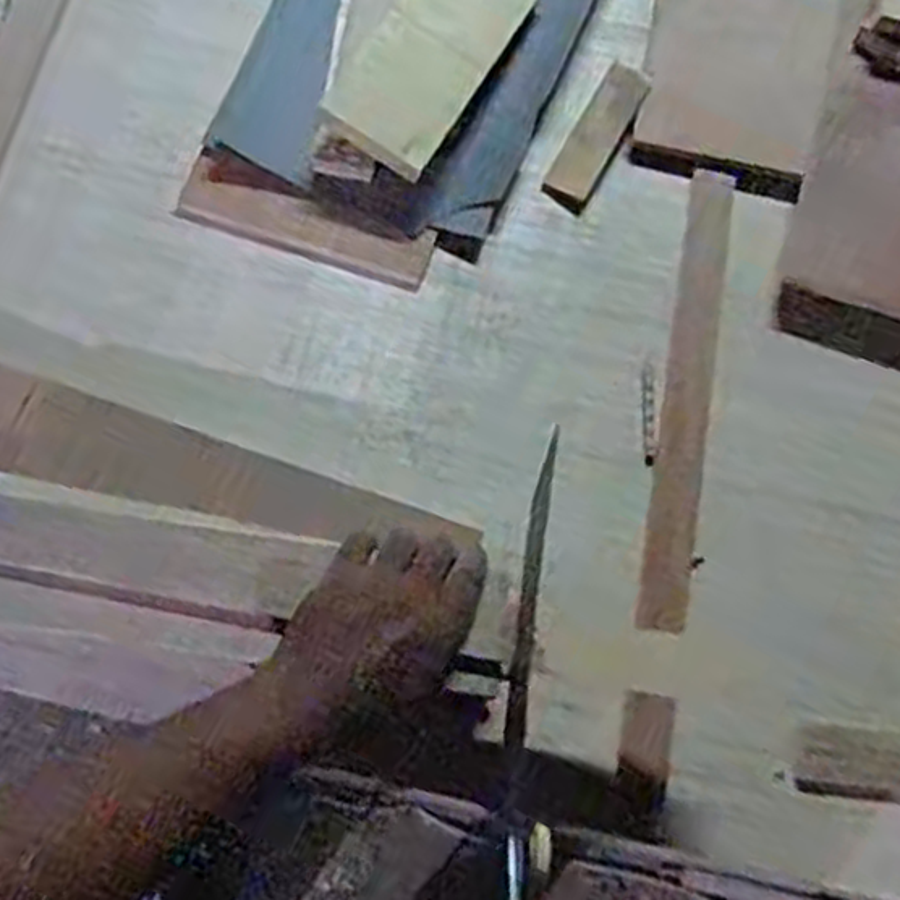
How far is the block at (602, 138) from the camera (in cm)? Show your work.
Endpoints: (636, 69), (558, 203)
Real size ≈ 12.3 cm
Size in pixels = √((636 − 558)² + (203 − 69)²) = 155 px
Focal length ≈ 1030 px
Distance from the camera = focal length × real size / size in pixels = 1030 × 12.3 / 155 = 81.7 cm
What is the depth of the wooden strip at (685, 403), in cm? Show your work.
Endpoints: (712, 171), (659, 632)
Real size ≈ 34.2 cm
Size in pixels = √((712 − 659)² + (632 − 171)²) = 464 px
Distance from the camera = focal length × real size / size in pixels = 1030 × 34.2 / 464 = 75.9 cm
